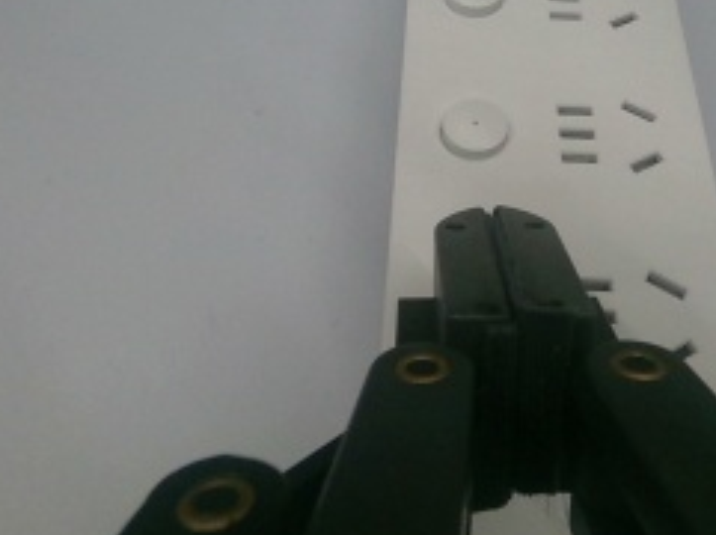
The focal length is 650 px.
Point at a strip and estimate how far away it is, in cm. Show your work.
Position in the image: (562, 57)
Opposite edges: (396, 154), (708, 154)
Apparent span = 708 − 396 = 312 px
True span ≈ 6.6 cm
Depth = focal length × true span ÷ apparent span = 650 × 6.6 ÷ 312 = 13.8 cm
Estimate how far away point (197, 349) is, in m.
0.146
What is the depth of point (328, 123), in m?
0.179
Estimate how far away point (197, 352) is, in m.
0.146
